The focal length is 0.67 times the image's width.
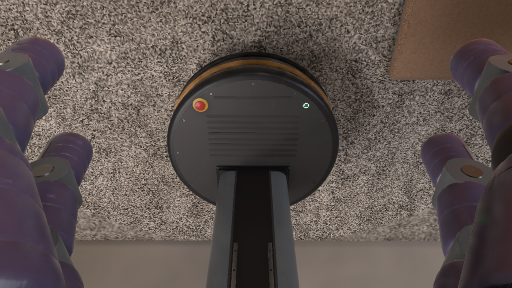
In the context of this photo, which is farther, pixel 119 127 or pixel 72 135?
pixel 119 127

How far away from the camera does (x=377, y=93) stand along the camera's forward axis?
53.00 inches

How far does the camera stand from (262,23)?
1196 mm

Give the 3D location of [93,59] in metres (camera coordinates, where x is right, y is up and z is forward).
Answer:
(-0.597, 0.310, 1.266)

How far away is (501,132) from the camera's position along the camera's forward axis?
0.292ft

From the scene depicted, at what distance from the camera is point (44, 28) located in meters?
1.203

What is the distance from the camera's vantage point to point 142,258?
1.721m

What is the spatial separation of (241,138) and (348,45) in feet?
1.694

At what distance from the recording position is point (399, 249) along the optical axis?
1777 mm

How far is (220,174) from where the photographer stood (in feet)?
3.973

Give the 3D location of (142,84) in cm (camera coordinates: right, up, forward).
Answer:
(-43.5, 22.8, 132.2)

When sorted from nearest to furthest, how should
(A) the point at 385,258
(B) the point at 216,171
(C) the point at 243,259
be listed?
(C) the point at 243,259 → (B) the point at 216,171 → (A) the point at 385,258

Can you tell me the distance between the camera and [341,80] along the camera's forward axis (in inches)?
51.78

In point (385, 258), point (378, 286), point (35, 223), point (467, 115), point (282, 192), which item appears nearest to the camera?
point (35, 223)

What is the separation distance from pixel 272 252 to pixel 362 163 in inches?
30.79

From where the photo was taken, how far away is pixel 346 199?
1659mm

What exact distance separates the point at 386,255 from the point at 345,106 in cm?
85.9

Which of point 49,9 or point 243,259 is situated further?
point 49,9

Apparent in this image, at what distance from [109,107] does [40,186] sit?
4.458 ft

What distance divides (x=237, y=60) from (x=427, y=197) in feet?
3.778

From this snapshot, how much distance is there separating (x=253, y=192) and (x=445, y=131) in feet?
2.931

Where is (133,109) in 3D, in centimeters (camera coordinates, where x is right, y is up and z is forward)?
(-49.1, 13.8, 138.2)

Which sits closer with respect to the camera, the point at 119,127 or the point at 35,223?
the point at 35,223
